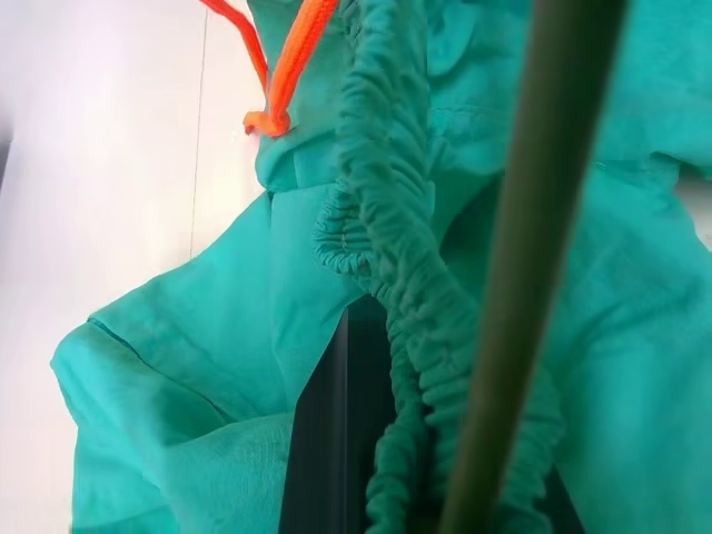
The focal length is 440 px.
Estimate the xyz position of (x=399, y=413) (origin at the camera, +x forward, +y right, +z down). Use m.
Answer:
(0.063, 0.006, 0.021)

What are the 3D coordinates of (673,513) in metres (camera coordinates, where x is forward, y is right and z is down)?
(0.100, 0.073, 0.057)

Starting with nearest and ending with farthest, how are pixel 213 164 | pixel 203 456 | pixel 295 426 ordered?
1. pixel 295 426
2. pixel 203 456
3. pixel 213 164

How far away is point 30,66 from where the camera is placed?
350mm

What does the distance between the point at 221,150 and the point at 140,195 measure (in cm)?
6.3

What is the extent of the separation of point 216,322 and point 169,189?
146 mm

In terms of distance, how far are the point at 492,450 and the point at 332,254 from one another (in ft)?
0.148

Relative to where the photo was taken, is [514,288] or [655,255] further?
[655,255]

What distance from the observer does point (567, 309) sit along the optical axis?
0.374ft

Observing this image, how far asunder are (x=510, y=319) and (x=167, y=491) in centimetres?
8.1

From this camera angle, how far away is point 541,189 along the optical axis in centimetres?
6.2

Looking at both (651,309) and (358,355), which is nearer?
(358,355)

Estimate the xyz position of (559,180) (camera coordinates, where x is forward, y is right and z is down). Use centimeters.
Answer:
(6.1, 2.9, -1.2)

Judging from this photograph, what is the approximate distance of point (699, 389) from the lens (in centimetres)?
10.2

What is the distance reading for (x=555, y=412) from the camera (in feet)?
0.227

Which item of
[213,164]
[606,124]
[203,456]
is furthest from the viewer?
[213,164]

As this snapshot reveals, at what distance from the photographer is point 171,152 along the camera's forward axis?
251mm

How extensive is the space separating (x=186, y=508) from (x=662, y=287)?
123mm

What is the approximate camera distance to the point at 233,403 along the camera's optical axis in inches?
4.64

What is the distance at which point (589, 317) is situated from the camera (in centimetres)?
11.2

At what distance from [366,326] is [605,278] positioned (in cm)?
7.8

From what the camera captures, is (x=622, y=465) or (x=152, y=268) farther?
(x=152, y=268)

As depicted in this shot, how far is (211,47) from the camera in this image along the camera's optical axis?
0.834 feet
